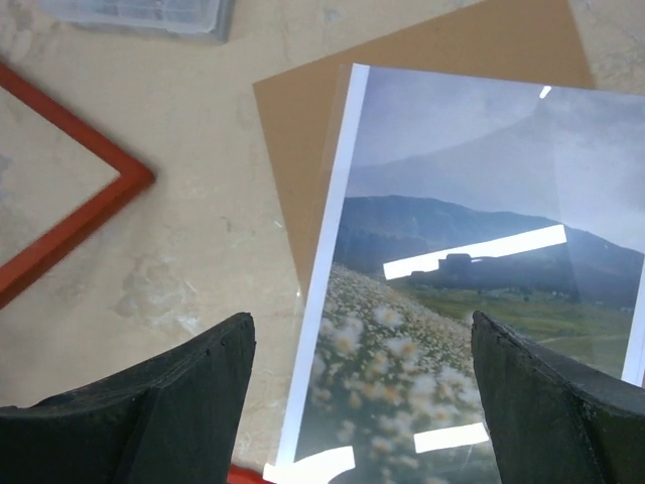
Q: which is nearer, pixel (594, 289) or pixel (270, 62)
A: pixel (594, 289)
Q: Give me the range from the camera to pixel (513, 376). (in centimeters)
A: 10.1
Q: Quick one: pixel (186, 463) nearer the lens than pixel (22, 252)? Reply YES or NO.
A: YES
Q: Work out how far pixel (284, 133) is from the camera's viewpoint. (in centimeters)
A: 44.2
